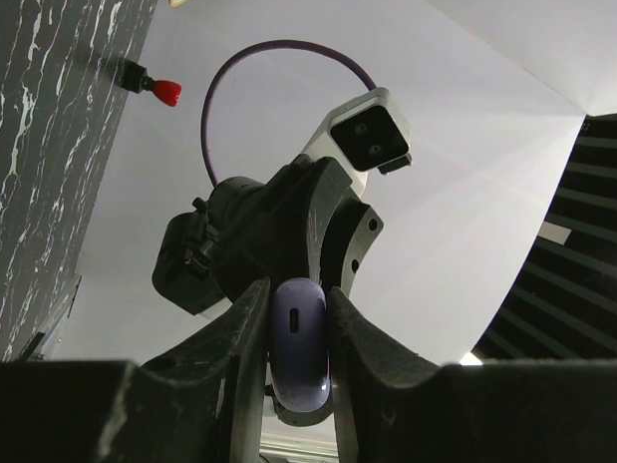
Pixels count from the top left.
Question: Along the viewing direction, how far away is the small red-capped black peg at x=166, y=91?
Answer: 57.1cm.

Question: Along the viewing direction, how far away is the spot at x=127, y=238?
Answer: 72.6cm.

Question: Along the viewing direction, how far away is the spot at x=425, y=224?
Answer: 88.0cm.

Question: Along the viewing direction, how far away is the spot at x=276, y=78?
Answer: 71.9cm.

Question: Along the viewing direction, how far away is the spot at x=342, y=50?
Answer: 73.8cm.

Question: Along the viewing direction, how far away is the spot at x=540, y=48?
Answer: 76.4cm.

